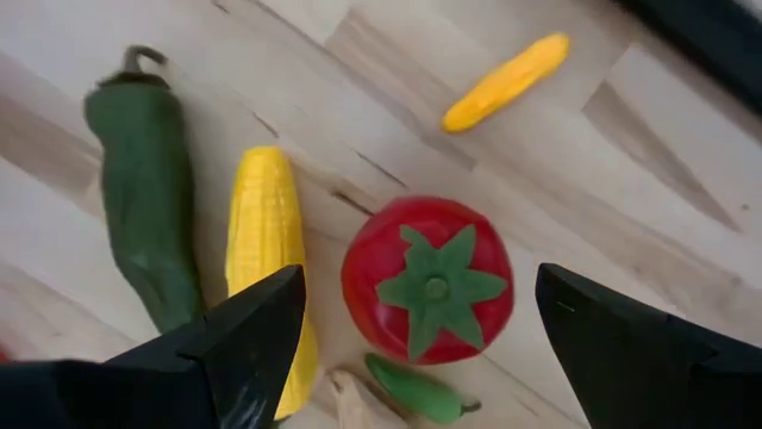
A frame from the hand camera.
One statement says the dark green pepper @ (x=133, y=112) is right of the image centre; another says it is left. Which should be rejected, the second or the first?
The first
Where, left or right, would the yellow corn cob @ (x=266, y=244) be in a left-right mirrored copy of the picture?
Right
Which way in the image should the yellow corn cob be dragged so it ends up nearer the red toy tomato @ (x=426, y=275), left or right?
Right
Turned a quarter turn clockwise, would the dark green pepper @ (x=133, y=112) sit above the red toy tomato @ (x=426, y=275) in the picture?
Yes
